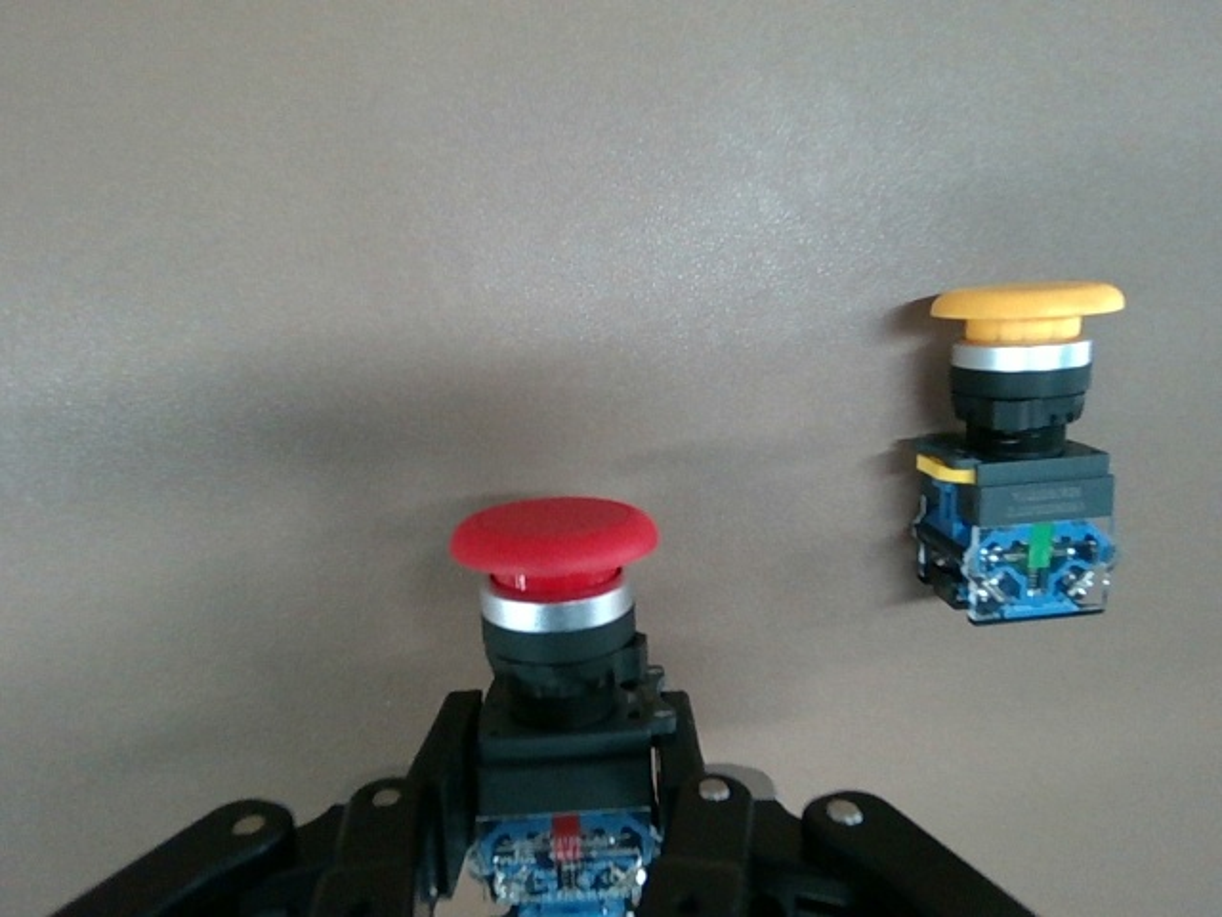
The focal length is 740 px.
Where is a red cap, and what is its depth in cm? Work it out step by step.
Pixel: (554, 549)
Edges: (451, 549), (652, 549)
Apparent size = 652 - 451 = 201 px
Actual size ≈ 3.6 cm
Distance from the camera = focal length × actual size / apparent size = 740 × 3.6 / 201 = 13.3 cm
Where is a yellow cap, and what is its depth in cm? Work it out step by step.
Pixel: (1020, 314)
Edges: (1027, 285), (1030, 343)
Apparent size = √((1030 - 1027)² + (343 - 285)²) = 58 px
Actual size ≈ 1.2 cm
Distance from the camera = focal length × actual size / apparent size = 740 × 1.2 / 58 = 15.3 cm
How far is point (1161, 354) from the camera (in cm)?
19.1
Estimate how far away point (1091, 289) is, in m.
0.158
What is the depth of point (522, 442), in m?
0.184
